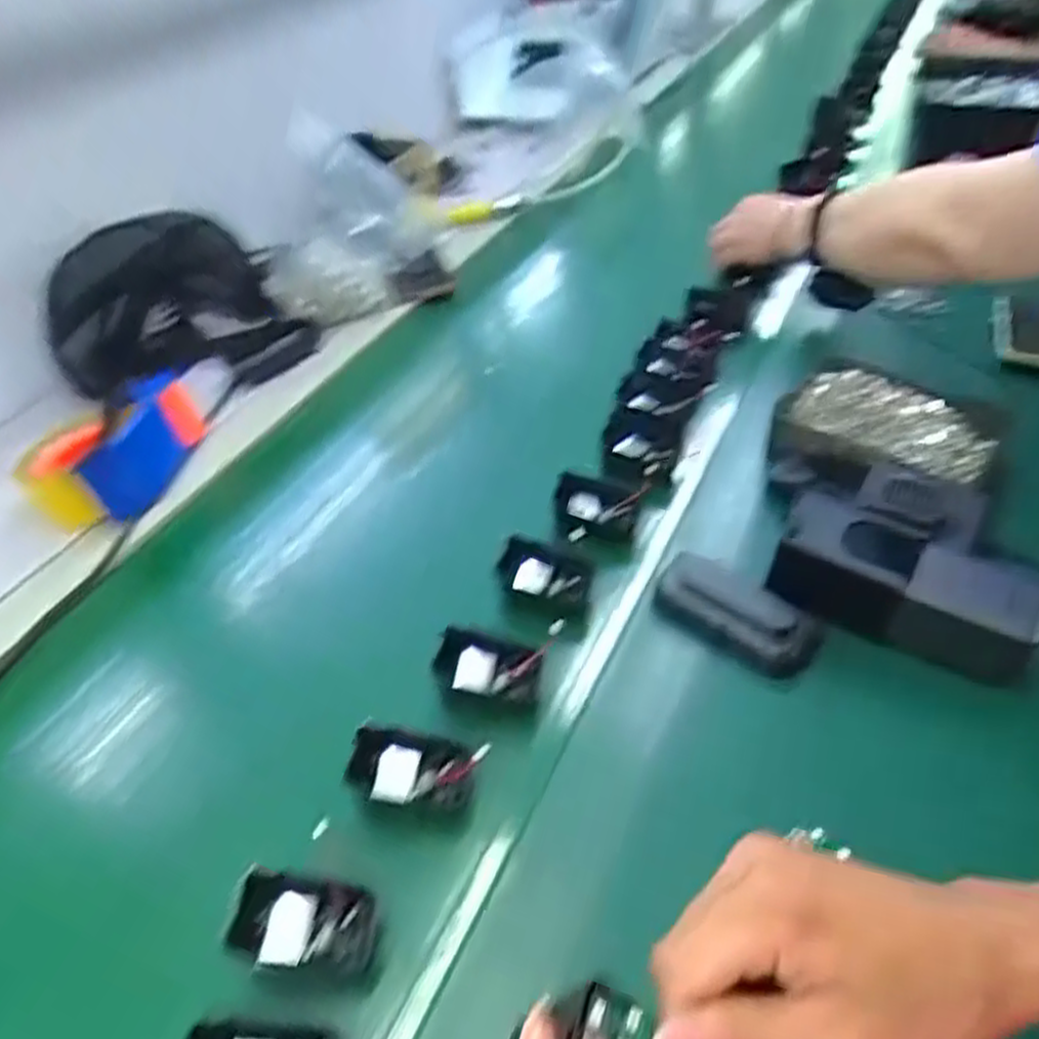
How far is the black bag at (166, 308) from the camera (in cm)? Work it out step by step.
Opposite edges: (45, 325), (319, 327)
Real size ≈ 29.3 cm
Apparent size = √((319 − 45)² + (327 − 325)²) = 274 px
Focal length ≈ 800 px
Depth = focal length × real size ÷ apparent size = 800 × 29.3 ÷ 274 = 85.5 cm
